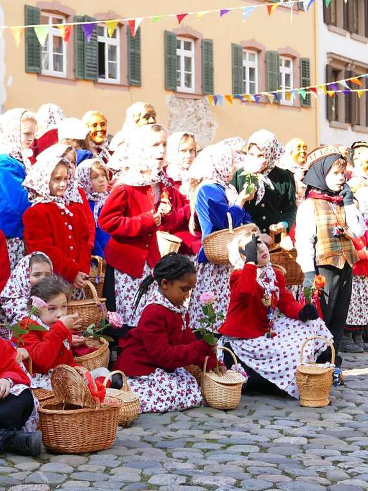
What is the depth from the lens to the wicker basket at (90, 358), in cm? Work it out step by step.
Opposite edges: (74, 358), (109, 358)
Physical size parallel to the image plane ≈ 26.4 cm
Size in the image = 109 - 74 = 35 px
Focal length ≈ 980 px
Depth = focal length · physical size / size in the image = 980 · 26.4 / 35 = 739.2 cm
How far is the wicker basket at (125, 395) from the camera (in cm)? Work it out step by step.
Opposite edges: (113, 371), (133, 423)
Physical size parallel to the image plane ≈ 36.9 cm
Size in the image = √((133 - 113)² + (423 - 371)²) = 56 px
Depth = focal length · physical size / size in the image = 980 · 36.9 / 56 = 645.8 cm
